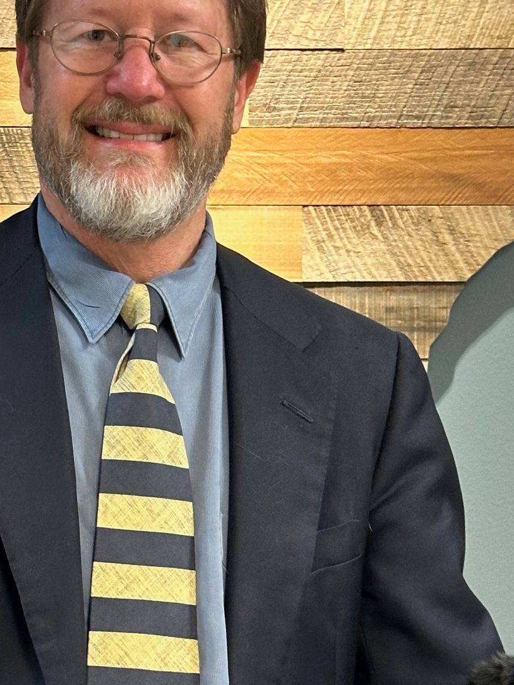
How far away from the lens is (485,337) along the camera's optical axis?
206cm

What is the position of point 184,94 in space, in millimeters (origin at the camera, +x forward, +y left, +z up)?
(1330, 62, 211)

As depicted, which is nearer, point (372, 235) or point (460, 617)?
point (460, 617)

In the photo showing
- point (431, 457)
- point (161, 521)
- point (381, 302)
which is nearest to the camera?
point (161, 521)

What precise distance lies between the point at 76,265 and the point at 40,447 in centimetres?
19

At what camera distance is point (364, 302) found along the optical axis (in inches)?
79.1

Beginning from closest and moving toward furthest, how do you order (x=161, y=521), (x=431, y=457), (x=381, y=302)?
1. (x=161, y=521)
2. (x=431, y=457)
3. (x=381, y=302)

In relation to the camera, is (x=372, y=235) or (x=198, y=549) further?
(x=372, y=235)

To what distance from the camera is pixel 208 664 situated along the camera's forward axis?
116cm

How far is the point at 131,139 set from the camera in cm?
131

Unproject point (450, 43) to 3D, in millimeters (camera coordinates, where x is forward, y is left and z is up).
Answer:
(2023, -252, 387)

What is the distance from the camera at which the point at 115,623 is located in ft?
3.74

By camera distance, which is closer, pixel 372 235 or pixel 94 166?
pixel 94 166

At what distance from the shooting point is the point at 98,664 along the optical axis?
113 cm

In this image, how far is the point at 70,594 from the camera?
1.12 m

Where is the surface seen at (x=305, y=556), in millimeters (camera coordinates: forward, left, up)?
(1219, -39, -173)

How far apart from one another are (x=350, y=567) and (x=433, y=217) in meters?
0.83

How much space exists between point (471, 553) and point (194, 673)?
0.96m

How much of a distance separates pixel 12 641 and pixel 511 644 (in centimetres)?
108

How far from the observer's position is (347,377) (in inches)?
53.2

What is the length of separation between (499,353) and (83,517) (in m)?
1.00

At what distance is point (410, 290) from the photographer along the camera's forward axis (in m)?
2.01

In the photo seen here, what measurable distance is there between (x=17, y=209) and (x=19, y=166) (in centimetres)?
6
